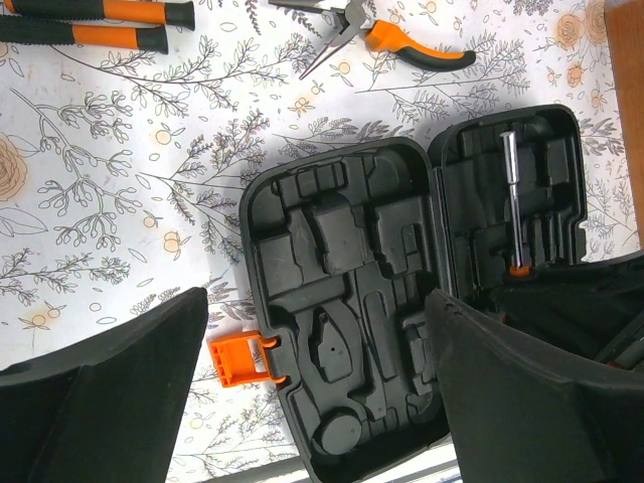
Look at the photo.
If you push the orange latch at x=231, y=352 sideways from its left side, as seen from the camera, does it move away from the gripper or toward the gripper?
toward the gripper
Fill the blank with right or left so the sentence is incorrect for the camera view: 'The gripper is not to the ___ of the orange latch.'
right
